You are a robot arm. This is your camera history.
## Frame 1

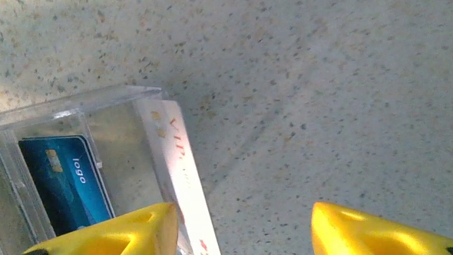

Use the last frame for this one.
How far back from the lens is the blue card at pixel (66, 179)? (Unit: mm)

Depth: 133 millimetres.

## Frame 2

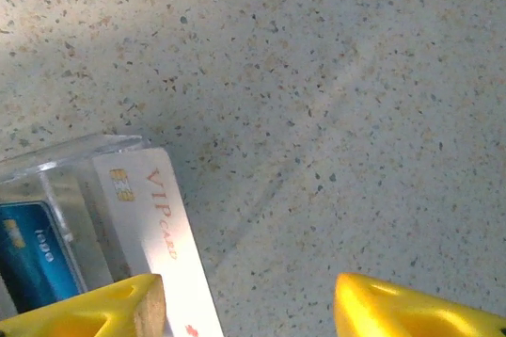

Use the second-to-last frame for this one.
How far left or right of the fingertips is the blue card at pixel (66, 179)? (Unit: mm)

Looks like 79 millimetres left.

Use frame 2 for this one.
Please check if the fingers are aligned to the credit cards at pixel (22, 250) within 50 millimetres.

nope

